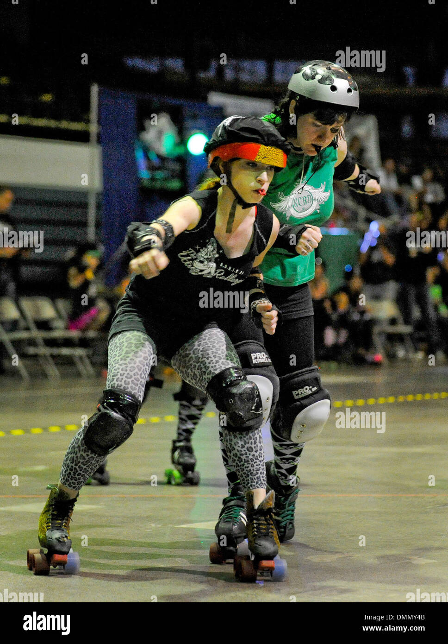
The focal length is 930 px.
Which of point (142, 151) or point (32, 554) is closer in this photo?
point (32, 554)

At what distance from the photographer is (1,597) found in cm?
240

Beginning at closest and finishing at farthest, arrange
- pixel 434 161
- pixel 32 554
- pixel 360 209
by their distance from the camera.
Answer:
pixel 32 554, pixel 360 209, pixel 434 161

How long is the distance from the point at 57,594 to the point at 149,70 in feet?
46.4

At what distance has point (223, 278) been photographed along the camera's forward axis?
287 centimetres

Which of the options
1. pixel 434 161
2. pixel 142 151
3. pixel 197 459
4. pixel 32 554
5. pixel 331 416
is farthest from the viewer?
pixel 434 161

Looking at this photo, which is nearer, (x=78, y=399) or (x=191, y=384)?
(x=191, y=384)

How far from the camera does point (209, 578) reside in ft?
8.77

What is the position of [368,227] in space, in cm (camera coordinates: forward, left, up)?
(1462, -228, 149)

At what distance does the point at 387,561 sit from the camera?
285 centimetres

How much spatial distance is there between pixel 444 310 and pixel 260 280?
39.1 ft

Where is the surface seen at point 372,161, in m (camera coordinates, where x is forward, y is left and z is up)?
(15.54, -2.49, 2.68)

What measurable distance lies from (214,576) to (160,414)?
176 inches

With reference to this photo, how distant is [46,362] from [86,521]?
743cm

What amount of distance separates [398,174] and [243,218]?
1474 centimetres

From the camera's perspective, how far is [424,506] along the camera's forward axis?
3.76 metres

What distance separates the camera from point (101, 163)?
11797mm

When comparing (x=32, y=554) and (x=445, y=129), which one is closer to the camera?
(x=32, y=554)

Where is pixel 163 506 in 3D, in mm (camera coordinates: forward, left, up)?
(3818, 249, -761)

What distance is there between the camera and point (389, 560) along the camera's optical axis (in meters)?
2.86

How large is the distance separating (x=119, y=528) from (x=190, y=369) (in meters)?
0.89

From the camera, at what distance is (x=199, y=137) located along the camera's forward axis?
41.1 feet

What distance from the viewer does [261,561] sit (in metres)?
2.60
